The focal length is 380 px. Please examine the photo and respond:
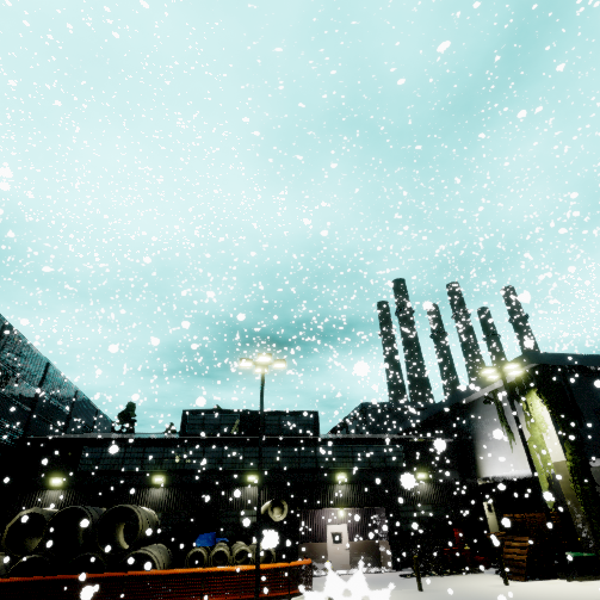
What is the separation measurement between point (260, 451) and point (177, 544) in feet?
35.8

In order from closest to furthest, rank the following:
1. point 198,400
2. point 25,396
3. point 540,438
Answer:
point 198,400 < point 540,438 < point 25,396

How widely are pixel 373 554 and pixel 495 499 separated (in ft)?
40.2

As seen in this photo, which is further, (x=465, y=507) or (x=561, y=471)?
(x=465, y=507)

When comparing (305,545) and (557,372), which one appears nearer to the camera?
(557,372)

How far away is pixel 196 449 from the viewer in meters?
26.9

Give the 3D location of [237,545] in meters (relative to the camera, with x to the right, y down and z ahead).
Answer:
(-3.21, 12.64, 20.77)

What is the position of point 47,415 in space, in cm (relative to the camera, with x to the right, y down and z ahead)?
(-2264, 1023, 3507)

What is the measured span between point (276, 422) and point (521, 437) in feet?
57.5

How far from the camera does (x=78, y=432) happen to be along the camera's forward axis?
42.7 m

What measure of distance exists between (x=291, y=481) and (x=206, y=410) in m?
8.69

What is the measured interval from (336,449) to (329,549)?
625 centimetres

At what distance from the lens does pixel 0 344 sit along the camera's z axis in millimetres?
26445

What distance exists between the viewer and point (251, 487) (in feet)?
86.0

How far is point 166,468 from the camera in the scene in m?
26.0

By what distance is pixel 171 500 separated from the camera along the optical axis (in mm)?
25109

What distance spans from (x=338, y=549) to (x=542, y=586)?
40.8ft

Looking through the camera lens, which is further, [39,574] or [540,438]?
[540,438]

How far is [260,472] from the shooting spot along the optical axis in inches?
712

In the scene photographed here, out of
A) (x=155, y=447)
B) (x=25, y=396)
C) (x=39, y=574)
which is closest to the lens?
(x=39, y=574)

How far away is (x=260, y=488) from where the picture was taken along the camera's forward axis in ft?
58.3

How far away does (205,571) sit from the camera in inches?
646

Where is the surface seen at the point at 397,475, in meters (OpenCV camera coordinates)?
(6.97, 12.36, 28.14)
